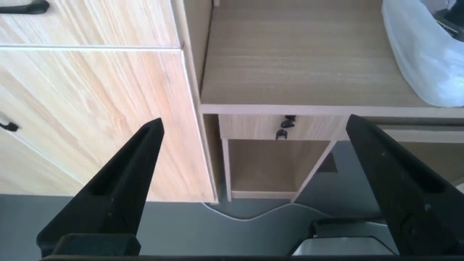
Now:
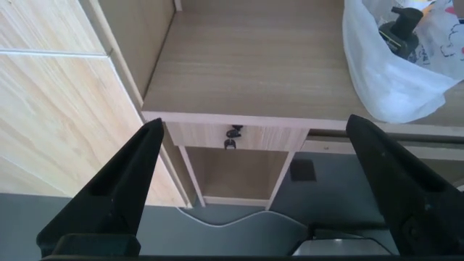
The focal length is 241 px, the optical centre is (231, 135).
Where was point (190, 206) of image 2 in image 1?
[217, 202]
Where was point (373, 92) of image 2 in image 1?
[430, 78]
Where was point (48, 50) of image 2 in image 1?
[123, 45]
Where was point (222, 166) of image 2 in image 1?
[247, 160]
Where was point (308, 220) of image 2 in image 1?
[333, 211]
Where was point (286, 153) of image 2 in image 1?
[328, 142]
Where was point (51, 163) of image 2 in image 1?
[90, 162]
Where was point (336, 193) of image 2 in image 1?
[358, 183]
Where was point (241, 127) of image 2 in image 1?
[295, 117]
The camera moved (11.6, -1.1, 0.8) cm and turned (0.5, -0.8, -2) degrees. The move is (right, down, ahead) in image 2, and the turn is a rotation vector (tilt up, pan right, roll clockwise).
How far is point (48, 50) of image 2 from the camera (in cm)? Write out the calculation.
Match in image 1: (123, 45)
Lens distortion: small
Without the rotation = (123, 45) rotated by (-0.5, 0.8, 2) degrees = (130, 44)
Disparity in x = 130 - 48 = 82 px
Pixels from centre = 130 - 231 = -101 px
Depth = (focal length * move right - pixels from centre * move ahead) / disparity = (241 * 11.6 - (-101) * 0.8) / 82 = (2795.6 - (-80.8)) / 82 = 2876.4 / 82 = 35.1 cm
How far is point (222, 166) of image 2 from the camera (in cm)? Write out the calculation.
Match in image 1: (247, 160)
Lens distortion: small
Without the rotation = (247, 160) rotated by (-0.5, 0.8, 2) degrees = (249, 163)
Disparity in x = 249 - 222 = 27 px
Pixels from centre = 249 - 231 = 18 px
Depth = (focal length * move right - pixels from centre * move ahead) / disparity = (241 * 11.6 - 18 * 0.8) / 27 = (2795.6 - 14.4) / 27 = 2781.2 / 27 = 103.0 cm
